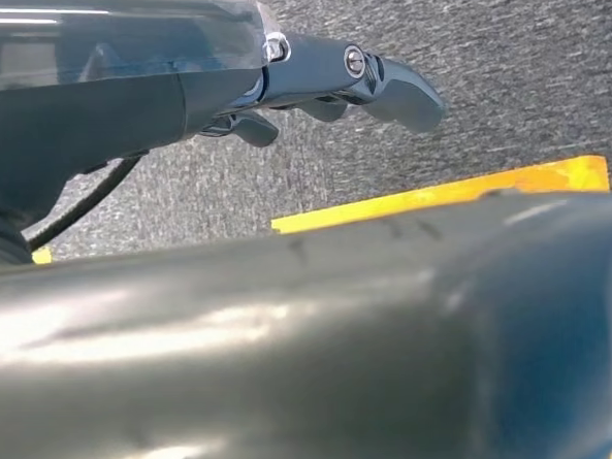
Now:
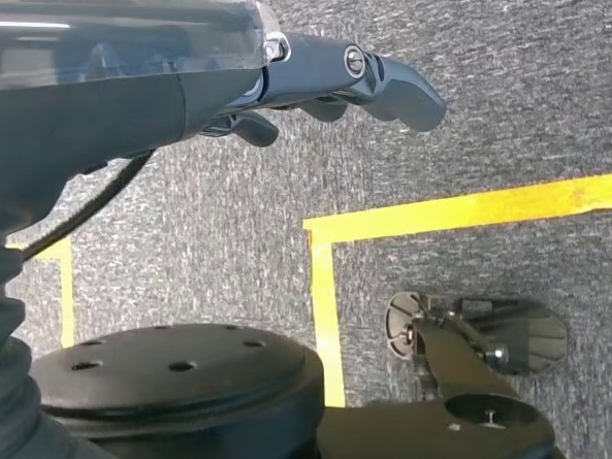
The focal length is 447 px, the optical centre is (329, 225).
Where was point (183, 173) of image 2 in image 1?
[154, 181]
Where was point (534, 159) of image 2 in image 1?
[479, 152]
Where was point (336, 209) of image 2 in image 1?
[302, 208]
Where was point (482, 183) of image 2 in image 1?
[434, 176]
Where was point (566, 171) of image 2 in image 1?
[508, 162]
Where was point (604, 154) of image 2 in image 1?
[541, 144]
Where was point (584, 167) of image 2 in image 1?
[524, 157]
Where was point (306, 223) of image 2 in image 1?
[274, 223]
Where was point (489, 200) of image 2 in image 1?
[441, 192]
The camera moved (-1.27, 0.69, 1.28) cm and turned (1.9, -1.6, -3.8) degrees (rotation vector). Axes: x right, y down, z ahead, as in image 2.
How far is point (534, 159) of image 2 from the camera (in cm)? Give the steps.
In image 1: (479, 152)
Lens distortion: small
Without the rotation = (479, 152) rotated by (-1.9, 1.6, 3.8) degrees = (496, 177)
Parallax in x = 496 − 534 = -38 px
Pixels from centre = 496 − 329 = 167 px
Depth = (focal length × move right − pixels from centre × move ahead) ÷ parallax = (447 × (-1.27) − 167 × 1.28) ÷ (-38) = (-567.69 − 213.76) ÷ (-38) = -781.45 ÷ (-38) = 20.6 cm
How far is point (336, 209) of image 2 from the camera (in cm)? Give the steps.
In image 1: (302, 208)
Lens distortion: small
Without the rotation = (302, 208) rotated by (-1.9, 1.6, 3.8) degrees = (315, 221)
Parallax in x = 315 − 336 = -21 px
Pixels from centre = 315 − 329 = -14 px
Depth = (focal length × move right − pixels from centre × move ahead) ÷ parallax = (447 × (-1.27) − (-14) × 1.28) ÷ (-21) = (-567.69 − (-17.92)) ÷ (-21) = -549.77 ÷ (-21) = 26.2 cm
